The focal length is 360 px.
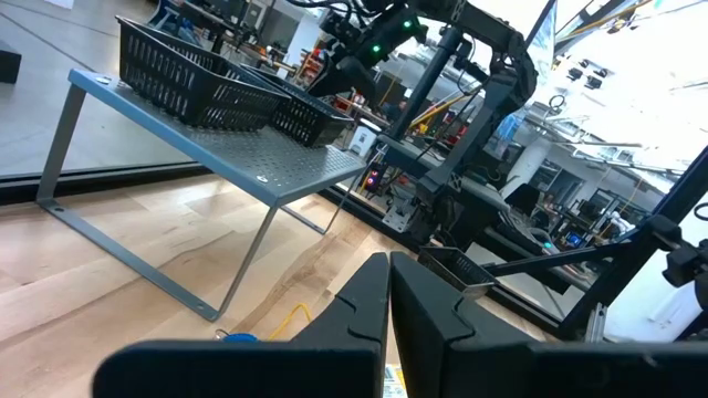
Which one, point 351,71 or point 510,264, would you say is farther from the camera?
point 510,264

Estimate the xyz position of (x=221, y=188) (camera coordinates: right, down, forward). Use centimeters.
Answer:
(-21.6, -2.3, 57.2)

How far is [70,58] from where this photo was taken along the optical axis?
2995 mm

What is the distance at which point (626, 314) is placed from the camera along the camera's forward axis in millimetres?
3599

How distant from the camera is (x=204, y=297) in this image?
340 mm

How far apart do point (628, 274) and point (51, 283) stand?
0.853 meters

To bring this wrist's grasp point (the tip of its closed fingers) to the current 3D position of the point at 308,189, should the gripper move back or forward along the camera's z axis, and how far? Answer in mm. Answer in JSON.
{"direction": "forward", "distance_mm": 232}

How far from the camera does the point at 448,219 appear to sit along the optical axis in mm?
779

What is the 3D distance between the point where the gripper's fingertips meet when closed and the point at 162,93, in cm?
29.3

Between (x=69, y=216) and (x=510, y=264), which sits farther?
(x=510, y=264)

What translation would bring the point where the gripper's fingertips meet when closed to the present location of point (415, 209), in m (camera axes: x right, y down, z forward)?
(0.120, -0.004, 0.689)

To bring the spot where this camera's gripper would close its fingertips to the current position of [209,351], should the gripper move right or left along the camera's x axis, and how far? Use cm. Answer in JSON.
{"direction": "left", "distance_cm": 2.4}

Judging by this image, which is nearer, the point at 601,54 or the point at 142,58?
the point at 142,58

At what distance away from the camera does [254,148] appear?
1.176 ft

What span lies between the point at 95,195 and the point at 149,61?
0.609ft

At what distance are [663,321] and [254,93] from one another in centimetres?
458.7

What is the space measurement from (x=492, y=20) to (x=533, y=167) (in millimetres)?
3368

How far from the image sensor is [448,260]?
29.51 inches

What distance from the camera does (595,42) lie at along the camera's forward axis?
10.513ft

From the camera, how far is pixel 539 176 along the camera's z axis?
359.3 cm

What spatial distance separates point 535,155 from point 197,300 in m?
3.818

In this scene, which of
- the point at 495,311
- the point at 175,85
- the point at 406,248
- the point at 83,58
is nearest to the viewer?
the point at 175,85

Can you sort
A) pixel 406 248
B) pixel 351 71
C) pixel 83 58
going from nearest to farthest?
pixel 351 71 < pixel 406 248 < pixel 83 58

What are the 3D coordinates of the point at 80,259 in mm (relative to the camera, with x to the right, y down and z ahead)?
(-240, 49, 307)

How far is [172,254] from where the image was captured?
0.373 m

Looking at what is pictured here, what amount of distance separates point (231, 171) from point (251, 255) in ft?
0.241

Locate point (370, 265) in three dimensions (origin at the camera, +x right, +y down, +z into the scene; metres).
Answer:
(0.003, 0.017, 0.094)
